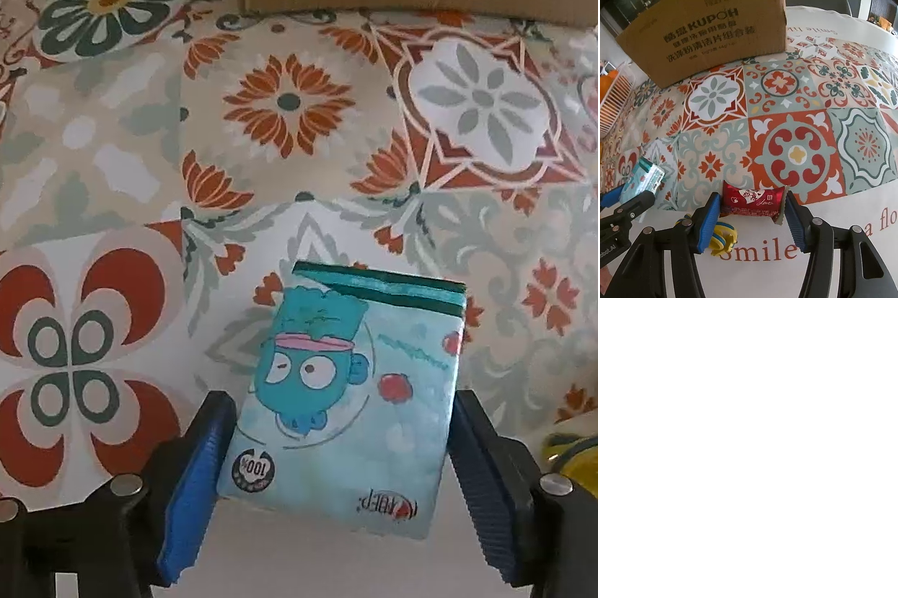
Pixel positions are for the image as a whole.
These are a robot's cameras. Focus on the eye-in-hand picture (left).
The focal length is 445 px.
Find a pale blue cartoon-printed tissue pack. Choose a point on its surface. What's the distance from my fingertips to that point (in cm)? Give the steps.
Where the fingertips would meet: at (338, 402), depth ≈ 13.1 cm
Pale blue cartoon-printed tissue pack: at (345, 403), depth ≈ 10.1 cm
Ahead = object depth - fingertip depth = 10.1 - 13.1 = -3.0 cm
Right of the fingertips ≈ 0.2 cm
Down from the fingertips ≈ -0.8 cm
Straight-line distance = sqrt(ahead^2 + right^2 + down^2) = sqrt((-3.0)^2 + 0.2^2 + (-0.8)^2) = 3.1 cm
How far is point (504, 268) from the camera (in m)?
0.167
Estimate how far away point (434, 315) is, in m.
0.114
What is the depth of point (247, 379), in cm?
14.2
